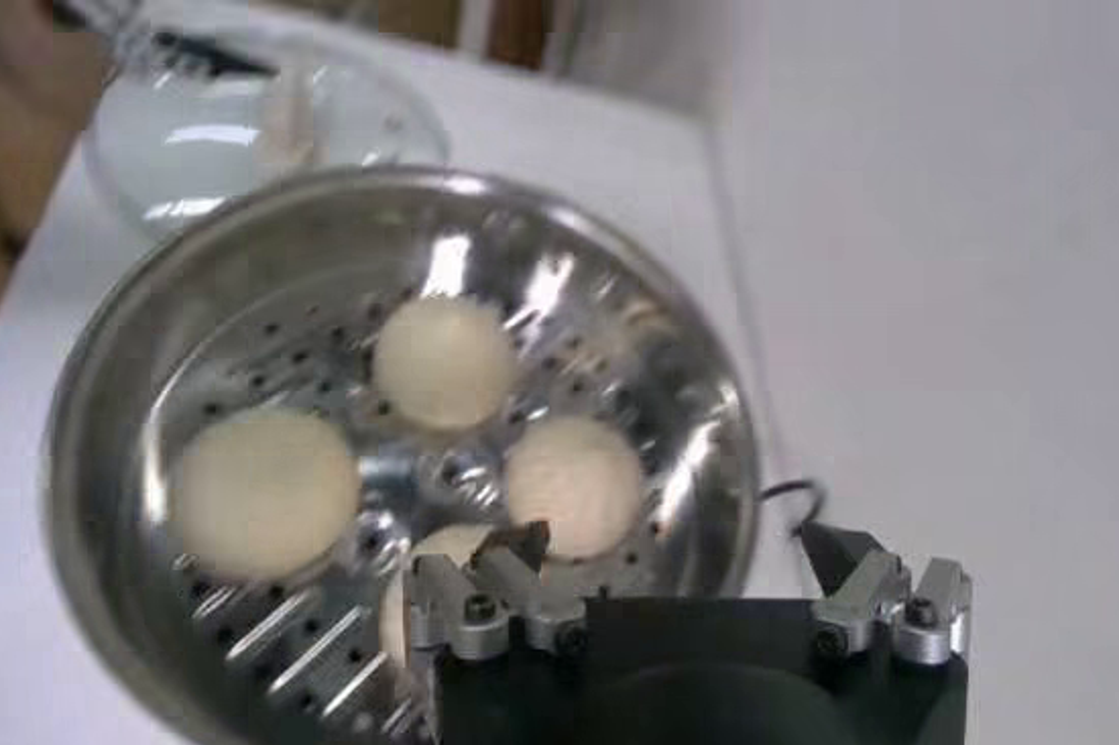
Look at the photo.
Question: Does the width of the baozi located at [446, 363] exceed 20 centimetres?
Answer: no

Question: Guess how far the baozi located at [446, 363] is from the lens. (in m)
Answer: It's roughly 0.341 metres from the lens.

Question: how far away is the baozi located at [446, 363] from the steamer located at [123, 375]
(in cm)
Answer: Around 13.5 centimetres, point to point.

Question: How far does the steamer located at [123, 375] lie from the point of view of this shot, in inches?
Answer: Somewhere near 11.1 inches.

